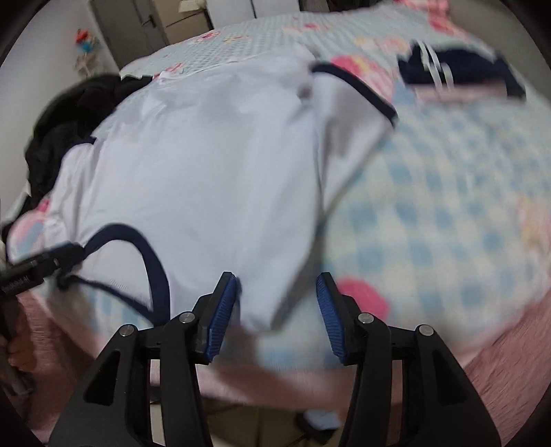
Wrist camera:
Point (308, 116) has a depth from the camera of 14.7 cm.
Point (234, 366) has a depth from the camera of 9.6 cm.
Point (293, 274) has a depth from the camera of 10.9 cm.
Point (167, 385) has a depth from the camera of 4.1 cm.
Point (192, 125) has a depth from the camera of 20.2 cm.
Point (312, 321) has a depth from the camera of 10.0 cm.
